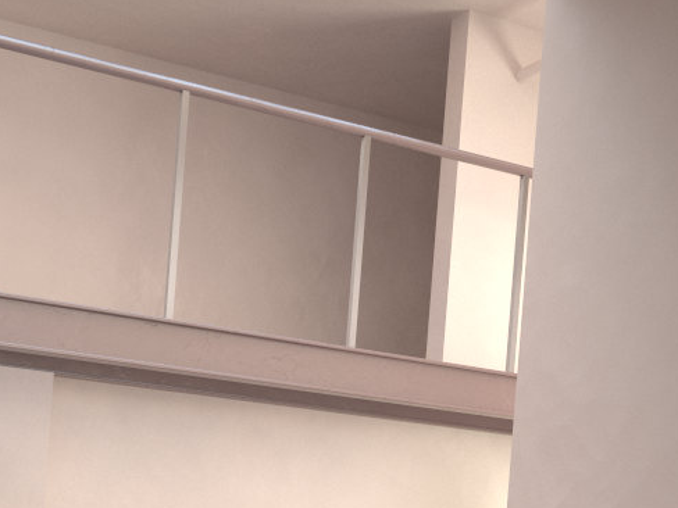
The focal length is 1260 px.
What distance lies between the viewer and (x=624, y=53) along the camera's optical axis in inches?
71.4

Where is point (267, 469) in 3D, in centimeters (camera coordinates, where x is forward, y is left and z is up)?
(607, 34, -103)

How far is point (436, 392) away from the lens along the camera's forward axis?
227 inches

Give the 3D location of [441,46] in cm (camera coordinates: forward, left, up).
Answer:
(771, -57, 114)

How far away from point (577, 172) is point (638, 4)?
22cm

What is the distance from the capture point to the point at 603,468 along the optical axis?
1669mm

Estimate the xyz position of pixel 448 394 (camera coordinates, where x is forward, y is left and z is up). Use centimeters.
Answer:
(581, -50, -64)

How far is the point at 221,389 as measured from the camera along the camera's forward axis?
600cm

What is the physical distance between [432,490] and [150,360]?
80.5 inches

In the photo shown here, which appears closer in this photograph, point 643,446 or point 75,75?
point 643,446

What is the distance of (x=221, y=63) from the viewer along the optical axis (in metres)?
8.16

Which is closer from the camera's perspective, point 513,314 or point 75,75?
point 513,314

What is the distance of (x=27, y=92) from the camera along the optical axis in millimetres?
7709

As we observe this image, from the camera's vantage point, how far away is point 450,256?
22.7 ft

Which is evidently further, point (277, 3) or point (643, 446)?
point (277, 3)

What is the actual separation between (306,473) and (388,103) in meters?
3.24

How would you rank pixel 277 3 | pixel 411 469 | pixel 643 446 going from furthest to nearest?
pixel 277 3, pixel 411 469, pixel 643 446

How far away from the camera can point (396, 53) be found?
7851mm

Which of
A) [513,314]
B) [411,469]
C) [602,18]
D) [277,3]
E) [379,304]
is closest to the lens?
[602,18]

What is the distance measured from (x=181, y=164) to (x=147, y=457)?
1.38 metres

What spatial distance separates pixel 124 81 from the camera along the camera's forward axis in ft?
26.4

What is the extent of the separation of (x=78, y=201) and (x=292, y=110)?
2540 millimetres

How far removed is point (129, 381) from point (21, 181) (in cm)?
225
